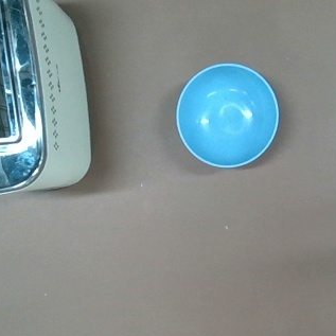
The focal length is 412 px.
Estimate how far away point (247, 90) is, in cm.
56.8
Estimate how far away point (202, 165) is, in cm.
60.6
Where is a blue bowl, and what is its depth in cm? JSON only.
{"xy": [228, 114], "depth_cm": 58.4}
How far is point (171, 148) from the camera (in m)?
0.604
